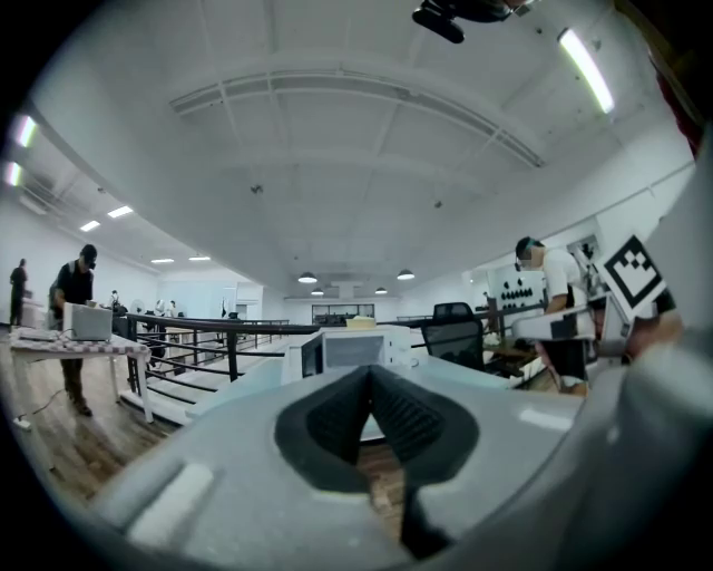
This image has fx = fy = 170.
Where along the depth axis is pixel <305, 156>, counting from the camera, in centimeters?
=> 227 cm
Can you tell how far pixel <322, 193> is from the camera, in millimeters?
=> 3076 mm
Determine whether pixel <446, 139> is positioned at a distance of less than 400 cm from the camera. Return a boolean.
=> true
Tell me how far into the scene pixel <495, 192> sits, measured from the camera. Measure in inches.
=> 106 in
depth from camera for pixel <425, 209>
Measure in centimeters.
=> 358 cm
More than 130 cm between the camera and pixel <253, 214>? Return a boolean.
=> true
